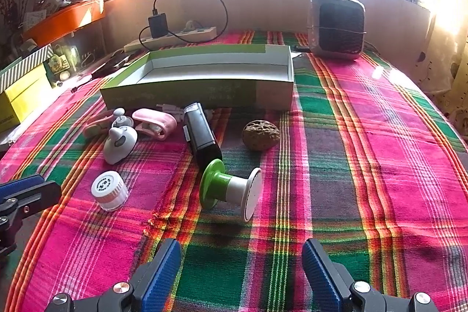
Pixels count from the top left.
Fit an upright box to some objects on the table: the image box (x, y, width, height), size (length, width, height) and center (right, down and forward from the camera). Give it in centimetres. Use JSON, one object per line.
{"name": "green and white spool", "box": [200, 159, 63, 63], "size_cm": [3.3, 2.7, 3.0], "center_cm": [-0.2, 2.5, 13.8]}

